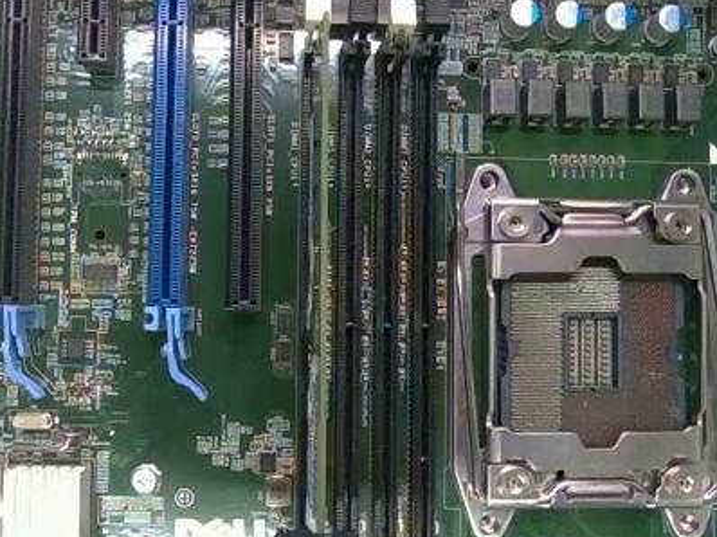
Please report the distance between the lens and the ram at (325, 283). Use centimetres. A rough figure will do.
Around 19 centimetres.
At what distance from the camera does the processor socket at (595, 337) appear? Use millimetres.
Around 201 millimetres.
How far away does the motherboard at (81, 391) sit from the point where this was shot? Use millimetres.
Around 183 millimetres.
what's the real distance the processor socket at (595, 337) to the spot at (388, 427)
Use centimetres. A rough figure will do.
Around 6 centimetres.
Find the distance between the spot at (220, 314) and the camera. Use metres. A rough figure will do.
Around 0.19 metres.
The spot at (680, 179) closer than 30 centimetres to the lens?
Yep.
